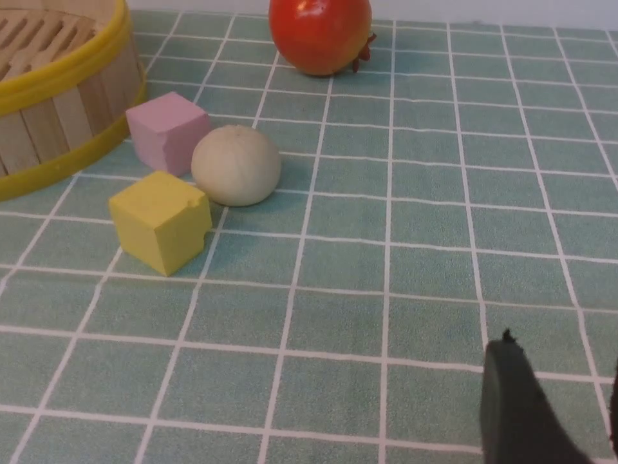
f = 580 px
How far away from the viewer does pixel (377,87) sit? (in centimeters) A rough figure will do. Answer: The depth is 46 cm.
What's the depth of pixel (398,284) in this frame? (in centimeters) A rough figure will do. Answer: I'd say 31 cm.
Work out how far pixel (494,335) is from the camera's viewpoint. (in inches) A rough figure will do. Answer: 11 in from the camera.
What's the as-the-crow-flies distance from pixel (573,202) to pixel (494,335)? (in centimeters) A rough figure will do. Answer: My estimate is 12 cm.
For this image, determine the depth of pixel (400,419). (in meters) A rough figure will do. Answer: Around 0.25 m.
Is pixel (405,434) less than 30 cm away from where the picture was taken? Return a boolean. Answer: True
